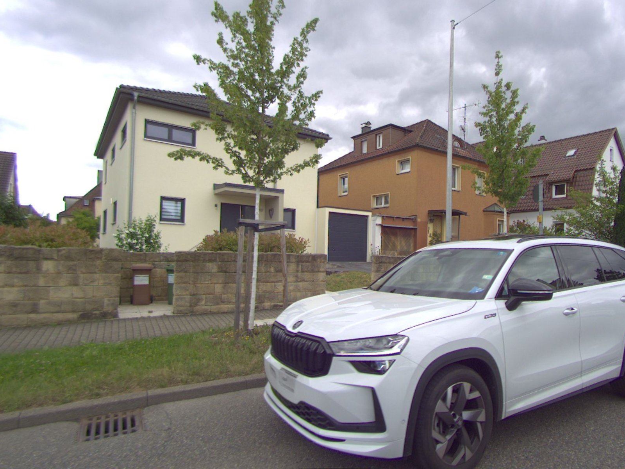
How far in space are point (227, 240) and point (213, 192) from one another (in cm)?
829

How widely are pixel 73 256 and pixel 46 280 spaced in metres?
0.58

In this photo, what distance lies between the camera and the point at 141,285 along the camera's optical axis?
915 centimetres

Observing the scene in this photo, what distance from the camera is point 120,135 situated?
56.8 feet

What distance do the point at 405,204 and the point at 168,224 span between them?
41.2ft

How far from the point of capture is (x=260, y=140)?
229 inches

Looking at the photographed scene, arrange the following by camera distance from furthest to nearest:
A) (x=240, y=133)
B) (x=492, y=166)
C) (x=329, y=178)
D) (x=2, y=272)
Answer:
1. (x=329, y=178)
2. (x=492, y=166)
3. (x=2, y=272)
4. (x=240, y=133)

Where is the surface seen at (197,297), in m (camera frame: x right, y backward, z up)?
(-2.43, -8.33, -1.28)

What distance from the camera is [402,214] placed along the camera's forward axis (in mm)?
20906

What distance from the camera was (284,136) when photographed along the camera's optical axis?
5.83 meters

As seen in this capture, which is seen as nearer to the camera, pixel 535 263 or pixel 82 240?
pixel 535 263

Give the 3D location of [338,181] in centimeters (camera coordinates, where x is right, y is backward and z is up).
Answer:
(190, -2751, 365)

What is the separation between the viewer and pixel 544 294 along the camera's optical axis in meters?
2.95

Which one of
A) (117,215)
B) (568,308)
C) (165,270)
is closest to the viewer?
(568,308)

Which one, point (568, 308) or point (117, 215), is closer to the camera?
point (568, 308)

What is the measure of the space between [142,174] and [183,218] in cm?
218

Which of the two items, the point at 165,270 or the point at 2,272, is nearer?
the point at 2,272

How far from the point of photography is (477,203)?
24.5m

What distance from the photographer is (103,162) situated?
2383 cm

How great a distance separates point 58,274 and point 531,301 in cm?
769

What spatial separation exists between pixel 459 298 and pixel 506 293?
0.41 metres

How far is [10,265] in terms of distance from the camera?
701 cm

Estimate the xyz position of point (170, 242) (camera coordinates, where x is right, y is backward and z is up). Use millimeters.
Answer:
(-5697, -15922, -296)
